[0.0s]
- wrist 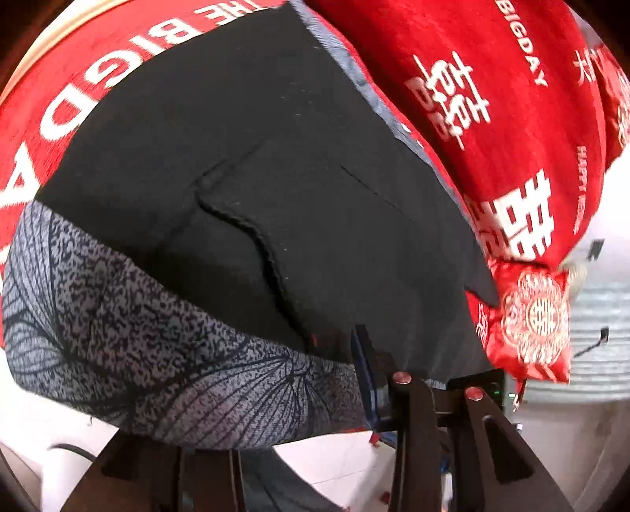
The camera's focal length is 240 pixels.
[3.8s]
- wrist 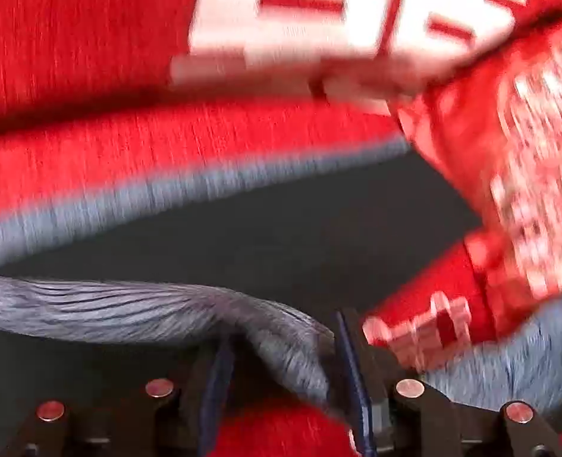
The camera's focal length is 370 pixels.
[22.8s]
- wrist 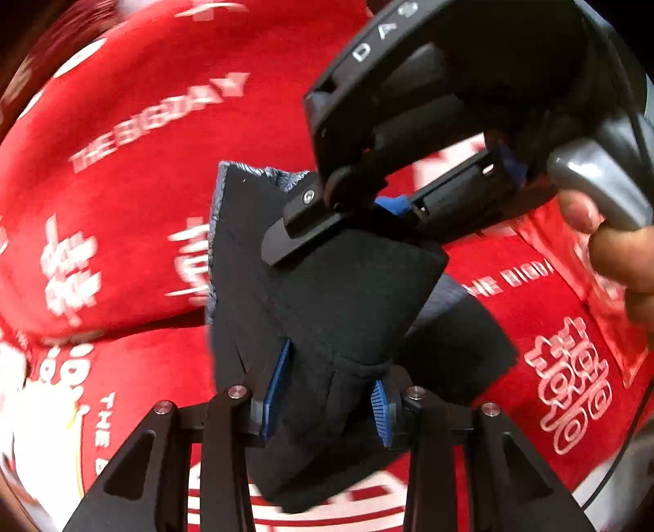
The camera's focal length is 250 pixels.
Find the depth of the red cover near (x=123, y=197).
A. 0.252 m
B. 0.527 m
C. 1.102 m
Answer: A
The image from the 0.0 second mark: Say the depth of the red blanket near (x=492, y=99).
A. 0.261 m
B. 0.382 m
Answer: A
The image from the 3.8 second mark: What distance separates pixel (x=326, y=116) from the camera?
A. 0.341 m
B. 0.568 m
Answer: A
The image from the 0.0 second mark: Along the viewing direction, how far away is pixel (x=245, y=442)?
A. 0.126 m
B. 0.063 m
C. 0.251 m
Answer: B
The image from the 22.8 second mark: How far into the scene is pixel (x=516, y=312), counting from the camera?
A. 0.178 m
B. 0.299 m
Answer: B
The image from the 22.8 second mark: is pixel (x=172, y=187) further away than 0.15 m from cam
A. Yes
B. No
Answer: A
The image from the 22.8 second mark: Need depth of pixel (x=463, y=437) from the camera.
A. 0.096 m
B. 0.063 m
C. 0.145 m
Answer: B
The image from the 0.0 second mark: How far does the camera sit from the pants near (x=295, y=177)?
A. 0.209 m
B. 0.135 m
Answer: B
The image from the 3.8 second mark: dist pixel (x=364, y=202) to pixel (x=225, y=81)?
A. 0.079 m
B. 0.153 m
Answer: B
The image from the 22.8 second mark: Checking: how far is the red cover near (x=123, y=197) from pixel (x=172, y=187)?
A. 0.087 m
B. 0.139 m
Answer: A
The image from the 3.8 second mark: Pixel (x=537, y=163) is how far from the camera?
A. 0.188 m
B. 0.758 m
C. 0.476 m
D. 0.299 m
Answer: D
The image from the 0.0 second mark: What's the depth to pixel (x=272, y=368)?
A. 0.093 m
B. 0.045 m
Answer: A
